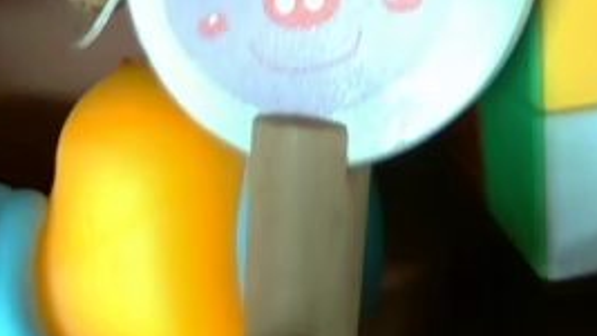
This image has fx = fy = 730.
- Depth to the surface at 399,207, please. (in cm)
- 14.4cm.
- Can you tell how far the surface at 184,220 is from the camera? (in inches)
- 3.9in.
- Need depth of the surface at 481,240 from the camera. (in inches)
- 5.8in.
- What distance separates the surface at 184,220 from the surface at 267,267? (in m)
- 0.022m.
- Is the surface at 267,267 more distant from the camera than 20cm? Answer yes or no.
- No.
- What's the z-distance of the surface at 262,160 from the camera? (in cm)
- 8.1cm.
